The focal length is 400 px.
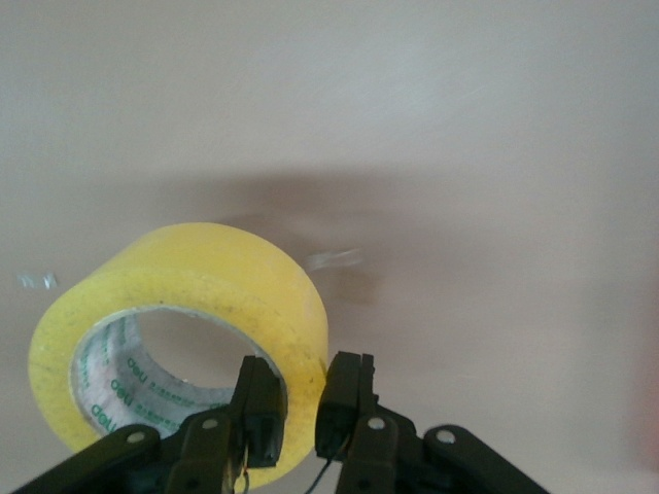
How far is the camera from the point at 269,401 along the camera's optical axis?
0.12m

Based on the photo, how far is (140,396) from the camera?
172 mm

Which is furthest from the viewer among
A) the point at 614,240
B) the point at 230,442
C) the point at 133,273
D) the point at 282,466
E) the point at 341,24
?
the point at 614,240

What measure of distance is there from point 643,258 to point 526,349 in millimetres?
96

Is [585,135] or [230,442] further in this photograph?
[585,135]

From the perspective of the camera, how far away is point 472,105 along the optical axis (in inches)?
9.42

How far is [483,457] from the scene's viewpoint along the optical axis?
0.09 metres

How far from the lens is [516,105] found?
23.9cm

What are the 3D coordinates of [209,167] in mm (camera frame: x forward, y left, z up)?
(254, 78, 52)

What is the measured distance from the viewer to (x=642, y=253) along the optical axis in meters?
0.26

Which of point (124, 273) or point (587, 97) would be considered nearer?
point (124, 273)

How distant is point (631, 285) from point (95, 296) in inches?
12.30

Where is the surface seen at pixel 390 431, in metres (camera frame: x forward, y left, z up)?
(0.100, -0.015, -0.046)

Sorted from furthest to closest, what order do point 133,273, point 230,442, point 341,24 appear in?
point 341,24 > point 133,273 > point 230,442

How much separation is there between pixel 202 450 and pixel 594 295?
27.6 cm

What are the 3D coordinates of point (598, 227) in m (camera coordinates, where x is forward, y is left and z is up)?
(0.257, -0.174, 0.013)

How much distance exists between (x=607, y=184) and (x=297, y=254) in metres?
0.20

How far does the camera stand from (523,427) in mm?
300

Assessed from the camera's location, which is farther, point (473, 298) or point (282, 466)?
point (473, 298)

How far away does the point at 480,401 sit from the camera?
0.969ft

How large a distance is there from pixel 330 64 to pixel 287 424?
19.7 cm

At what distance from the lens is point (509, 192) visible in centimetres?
25.3

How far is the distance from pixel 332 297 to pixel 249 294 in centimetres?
15.5
